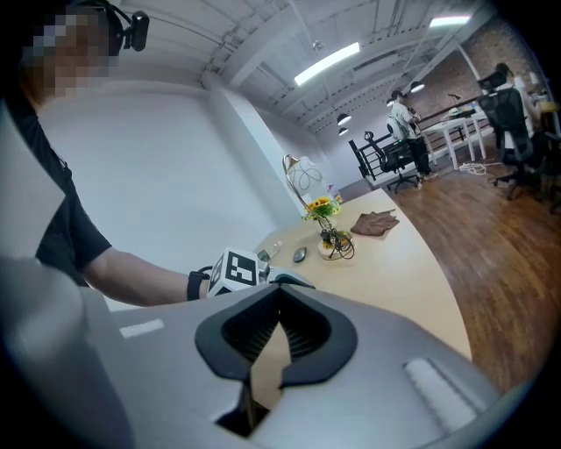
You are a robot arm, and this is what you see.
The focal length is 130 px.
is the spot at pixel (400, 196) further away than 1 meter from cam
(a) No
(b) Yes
(b) Yes
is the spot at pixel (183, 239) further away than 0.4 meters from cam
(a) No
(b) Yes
(b) Yes
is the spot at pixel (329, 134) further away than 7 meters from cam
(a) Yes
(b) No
(b) No
